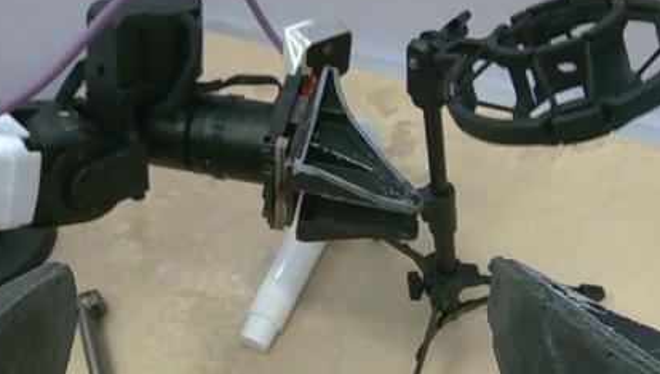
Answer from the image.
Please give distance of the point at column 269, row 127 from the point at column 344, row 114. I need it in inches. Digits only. 2.1
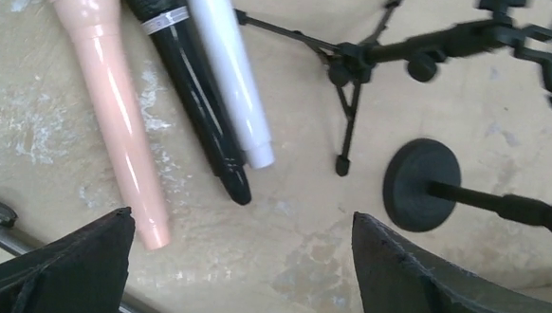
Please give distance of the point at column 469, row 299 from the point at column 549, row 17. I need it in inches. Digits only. 24.7
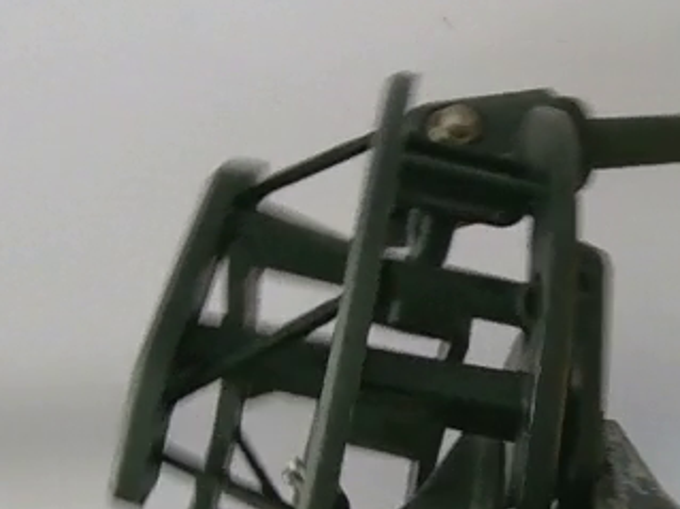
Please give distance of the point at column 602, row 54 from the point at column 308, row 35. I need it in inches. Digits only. 4.3
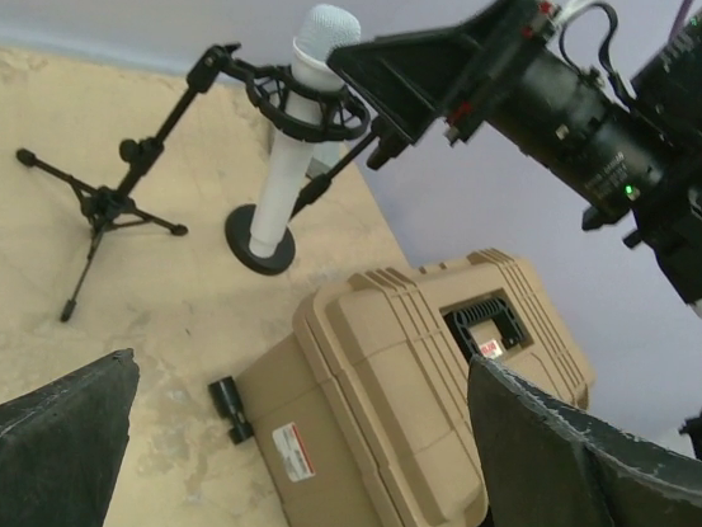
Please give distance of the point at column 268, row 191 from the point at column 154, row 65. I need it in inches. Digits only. 17.6
